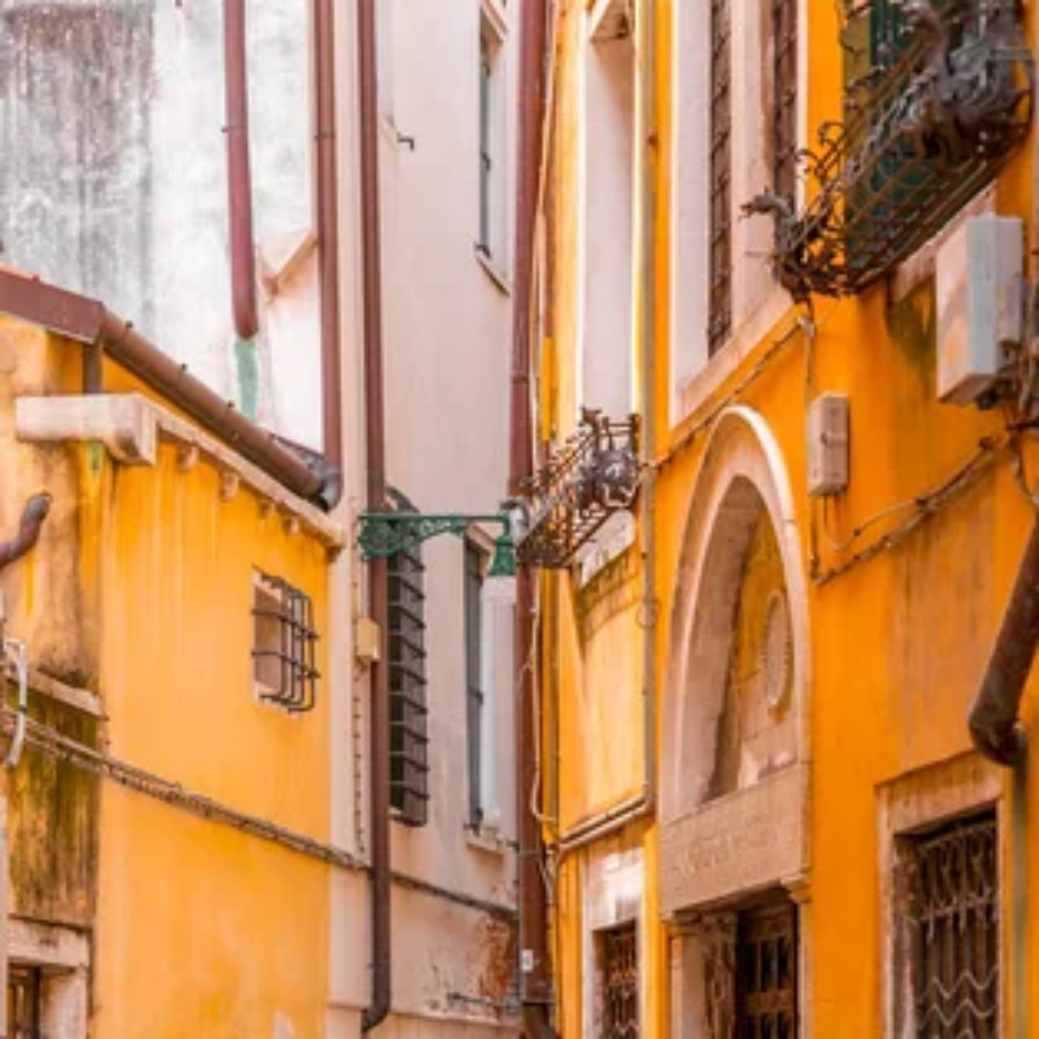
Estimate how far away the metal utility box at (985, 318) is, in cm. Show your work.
Edges: (979, 212), (979, 400)
True span ≈ 34.7 cm
Span in the image = 400 − 212 = 188 px
Focal length ≈ 3050 px
Distance = focal length × true span ÷ span in the image = 3050 × 34.7 ÷ 188 = 563.0 cm
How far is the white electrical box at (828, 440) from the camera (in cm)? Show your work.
Edges: (828, 393), (828, 497)
True span ≈ 25.0 cm
Span in the image = 497 − 393 = 104 px
Distance = focal length × true span ÷ span in the image = 3050 × 25.0 ÷ 104 = 733.2 cm
